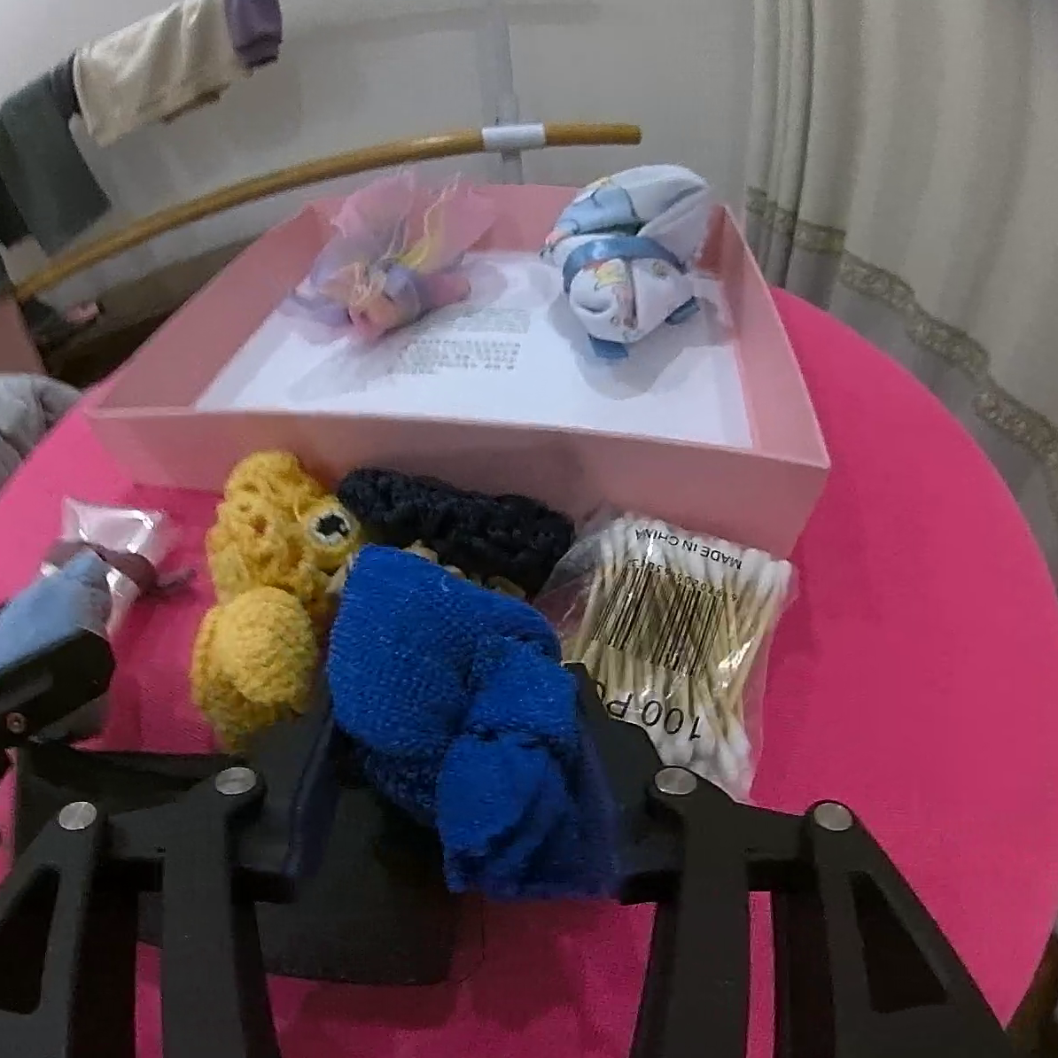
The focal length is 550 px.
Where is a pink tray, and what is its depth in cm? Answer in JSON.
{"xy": [756, 494], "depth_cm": 13.9}
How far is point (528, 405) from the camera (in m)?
0.218
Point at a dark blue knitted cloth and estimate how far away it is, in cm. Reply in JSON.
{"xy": [450, 690], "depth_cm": 9.7}
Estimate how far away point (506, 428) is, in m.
0.147
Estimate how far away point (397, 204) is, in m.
0.268
